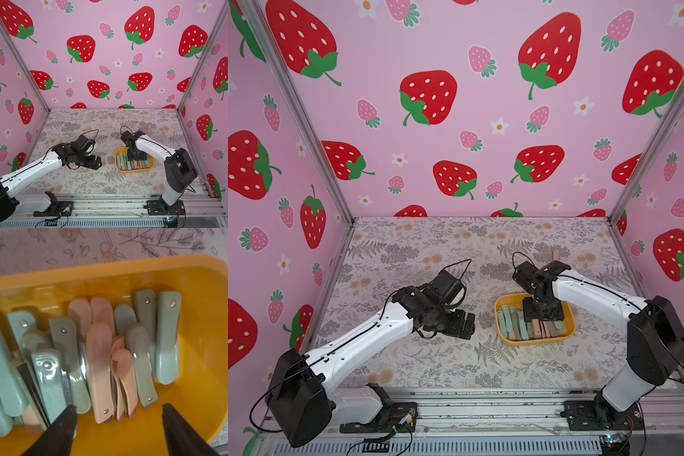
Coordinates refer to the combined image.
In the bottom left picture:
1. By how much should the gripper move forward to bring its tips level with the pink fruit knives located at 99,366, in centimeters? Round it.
4
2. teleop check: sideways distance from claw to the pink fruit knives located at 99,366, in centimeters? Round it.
left: 2
